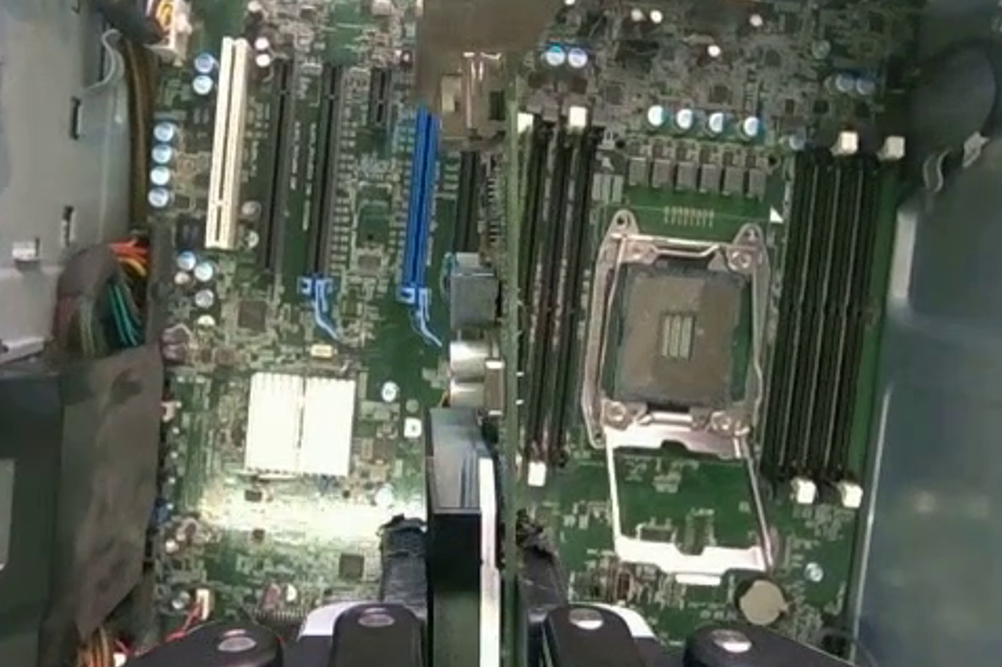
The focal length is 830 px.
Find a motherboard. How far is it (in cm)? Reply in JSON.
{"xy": [699, 152], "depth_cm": 35.4}
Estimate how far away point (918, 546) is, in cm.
32.4
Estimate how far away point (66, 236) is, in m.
0.295
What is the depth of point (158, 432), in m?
0.354
